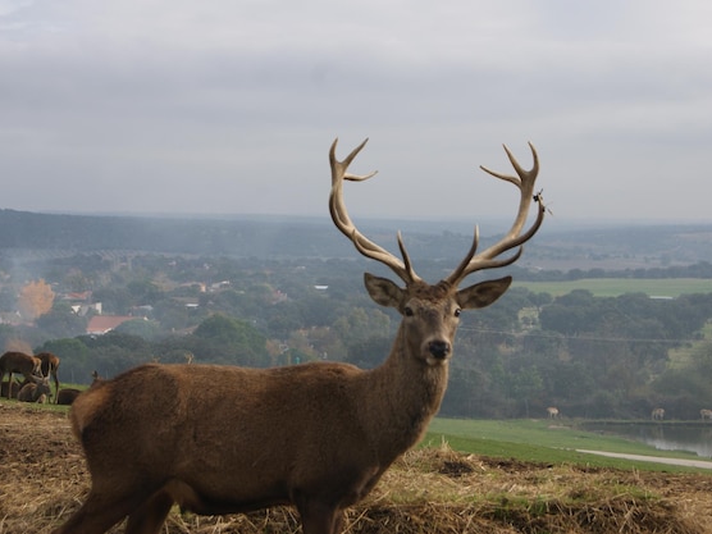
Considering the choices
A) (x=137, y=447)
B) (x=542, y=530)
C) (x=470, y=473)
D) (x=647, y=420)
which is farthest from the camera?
(x=647, y=420)

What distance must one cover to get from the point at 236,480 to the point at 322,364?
4.20 ft

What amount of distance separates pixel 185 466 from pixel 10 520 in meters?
2.87

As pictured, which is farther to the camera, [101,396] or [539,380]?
[539,380]

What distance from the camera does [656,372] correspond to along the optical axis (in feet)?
216

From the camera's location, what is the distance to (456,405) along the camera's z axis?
54950 millimetres

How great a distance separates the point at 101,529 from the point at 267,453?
1.29 metres

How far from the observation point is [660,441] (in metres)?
42.4

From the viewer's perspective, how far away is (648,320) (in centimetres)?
7911

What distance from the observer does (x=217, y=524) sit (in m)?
8.71

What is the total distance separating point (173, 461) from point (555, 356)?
6877 centimetres

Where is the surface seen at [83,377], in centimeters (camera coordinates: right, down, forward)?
(-1344, 544, 4762)

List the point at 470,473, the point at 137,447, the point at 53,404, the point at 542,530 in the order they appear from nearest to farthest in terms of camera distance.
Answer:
the point at 137,447 → the point at 542,530 → the point at 470,473 → the point at 53,404

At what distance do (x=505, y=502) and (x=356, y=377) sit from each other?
264cm

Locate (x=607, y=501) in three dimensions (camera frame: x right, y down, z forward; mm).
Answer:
(2421, 2256, 9363)

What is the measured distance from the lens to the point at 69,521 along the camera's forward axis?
6.91 metres

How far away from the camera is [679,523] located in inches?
365

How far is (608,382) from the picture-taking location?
62507 millimetres

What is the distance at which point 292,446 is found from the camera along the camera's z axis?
7137 mm

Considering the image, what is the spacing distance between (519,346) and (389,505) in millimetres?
66973

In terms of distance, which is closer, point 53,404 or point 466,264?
point 466,264

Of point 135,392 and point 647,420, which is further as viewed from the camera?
point 647,420

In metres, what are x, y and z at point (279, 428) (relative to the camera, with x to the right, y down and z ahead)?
(-0.57, 1.20, 7.20)
